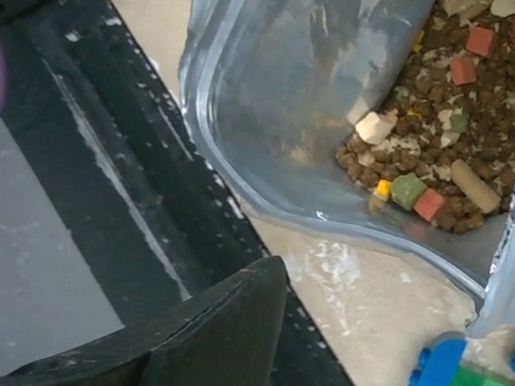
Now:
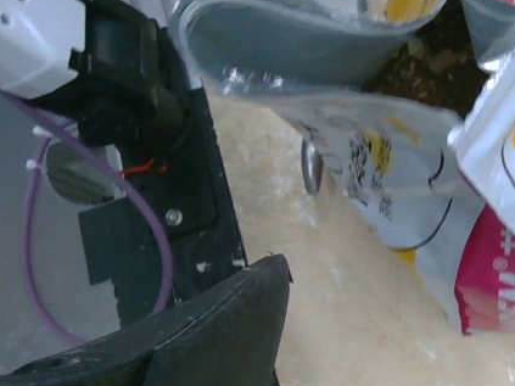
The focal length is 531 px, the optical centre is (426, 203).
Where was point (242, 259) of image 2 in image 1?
[117, 18]
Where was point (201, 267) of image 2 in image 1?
[72, 36]
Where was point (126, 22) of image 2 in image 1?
moved
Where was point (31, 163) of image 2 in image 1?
out of view
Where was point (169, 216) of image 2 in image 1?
out of view
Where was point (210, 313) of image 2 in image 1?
on the gripper
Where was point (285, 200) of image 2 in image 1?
out of view
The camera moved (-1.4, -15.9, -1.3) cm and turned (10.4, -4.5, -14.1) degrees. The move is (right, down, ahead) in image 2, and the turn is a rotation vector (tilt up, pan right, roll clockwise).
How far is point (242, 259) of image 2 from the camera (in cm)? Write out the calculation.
Same point in image 1: (117, 18)
Lens distortion: small
Without the rotation = (117, 18) rotated by (-10.4, 4.5, 14.1) degrees = (222, 67)
Parallax in y = 67 - 259 = -192 px
Pixels from centre = 67 - 203 = -136 px
Depth = (focal length * move down - pixels from centre * move ahead) / parallax = (531 * (-15.9) - (-136) * (-1.3)) / (-192) = (-8442.9 - 176.8) / (-192) = -8619.7 / (-192) = 44.9 cm
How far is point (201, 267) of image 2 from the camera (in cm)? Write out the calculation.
Same point in image 1: (72, 36)
Lens distortion: small
Without the rotation = (72, 36) rotated by (-10.4, 4.5, 14.1) degrees = (179, 73)
Parallax in y = 73 - 267 = -194 px
Pixels from centre = 73 - 203 = -130 px
Depth = (focal length * move down - pixels from centre * move ahead) / parallax = (531 * (-15.9) - (-130) * (-1.3)) / (-194) = (-8442.9 - 169) / (-194) = -8611.9 / (-194) = 44.4 cm
